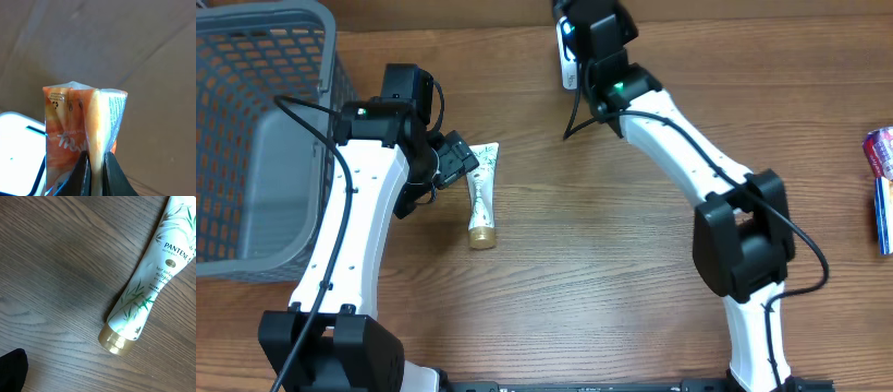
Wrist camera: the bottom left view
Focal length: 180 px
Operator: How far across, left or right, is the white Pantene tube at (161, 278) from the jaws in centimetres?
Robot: Probably 5.0 centimeters right.
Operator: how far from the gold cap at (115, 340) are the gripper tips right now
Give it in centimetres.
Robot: Estimated at 12.9 centimeters.
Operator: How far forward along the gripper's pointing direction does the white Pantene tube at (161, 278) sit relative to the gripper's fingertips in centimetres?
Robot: About 11.8 centimeters, forward only.
